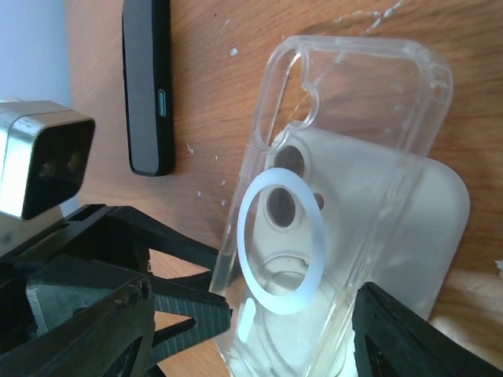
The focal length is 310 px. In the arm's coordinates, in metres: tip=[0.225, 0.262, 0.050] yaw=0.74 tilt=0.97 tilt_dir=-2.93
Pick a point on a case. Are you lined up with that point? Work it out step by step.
Case: pixel (332, 178)
Spot straight below the gripper: (315, 272)
Gap right in the image ≈ 0.007 m
Gap up in the image ≈ 0.034 m
Image right, in the arm's axes = (cos(yaw), sin(yaw)) = (cos(0.74), sin(0.74)) = (0.738, 0.674)
Image up, in the arm's axes = (-sin(yaw), cos(yaw)) = (-0.674, 0.738)
Move = gap right × image right + gap up × image up = 0.007 × (0.738, 0.674) + 0.034 × (-0.674, 0.738) = (-0.018, 0.030) m
New position = tip + move = (0.225, 0.262) + (-0.018, 0.030) = (0.207, 0.292) m
Distance to move = √((-0.018)² + 0.030²) = 0.035 m
Lined up (within 0.02 m)? 0.035 ≥ 0.02, so no
